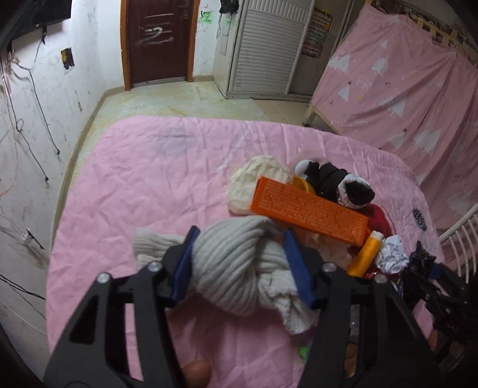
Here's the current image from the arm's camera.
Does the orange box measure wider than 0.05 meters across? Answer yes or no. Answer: no
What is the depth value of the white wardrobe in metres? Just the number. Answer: 1.554
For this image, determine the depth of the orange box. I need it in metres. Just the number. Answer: 0.117
